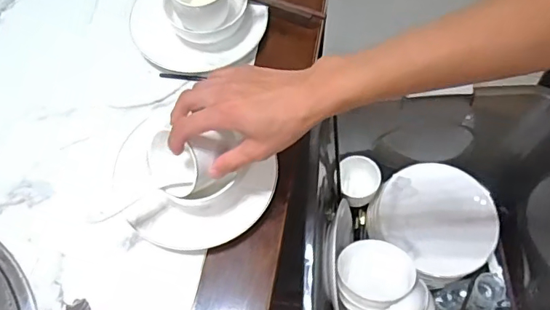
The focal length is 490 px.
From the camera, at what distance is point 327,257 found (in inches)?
27.00

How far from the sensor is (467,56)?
0.39 metres

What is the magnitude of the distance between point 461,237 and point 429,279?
0.285 feet

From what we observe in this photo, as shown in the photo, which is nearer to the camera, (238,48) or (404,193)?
(238,48)

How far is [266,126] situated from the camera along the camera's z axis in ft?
1.46

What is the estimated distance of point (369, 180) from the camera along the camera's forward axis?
819 mm

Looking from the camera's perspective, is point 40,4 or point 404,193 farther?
point 404,193

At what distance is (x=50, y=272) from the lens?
527mm

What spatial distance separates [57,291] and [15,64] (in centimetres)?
32.6

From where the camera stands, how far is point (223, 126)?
449 millimetres

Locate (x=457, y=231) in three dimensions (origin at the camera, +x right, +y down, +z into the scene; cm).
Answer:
(28.9, 12.0, 76.7)

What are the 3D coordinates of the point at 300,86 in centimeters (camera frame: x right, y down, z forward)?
(2.3, -6.3, 44.3)

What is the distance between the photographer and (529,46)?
36.7cm

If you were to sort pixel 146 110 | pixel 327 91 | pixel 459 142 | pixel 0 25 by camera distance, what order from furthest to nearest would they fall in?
pixel 459 142
pixel 0 25
pixel 146 110
pixel 327 91

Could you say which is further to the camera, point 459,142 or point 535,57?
point 459,142

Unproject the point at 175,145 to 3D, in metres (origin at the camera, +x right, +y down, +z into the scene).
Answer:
(-0.098, -0.009, 0.479)

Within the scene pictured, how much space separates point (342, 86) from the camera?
1.400 ft

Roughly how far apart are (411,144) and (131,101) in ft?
1.50

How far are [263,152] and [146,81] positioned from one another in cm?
26.0

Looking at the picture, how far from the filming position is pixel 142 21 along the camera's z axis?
2.237ft

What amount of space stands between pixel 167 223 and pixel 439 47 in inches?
13.11

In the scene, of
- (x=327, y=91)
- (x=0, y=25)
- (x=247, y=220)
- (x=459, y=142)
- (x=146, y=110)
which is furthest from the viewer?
(x=459, y=142)

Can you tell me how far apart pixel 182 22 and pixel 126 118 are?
145 millimetres
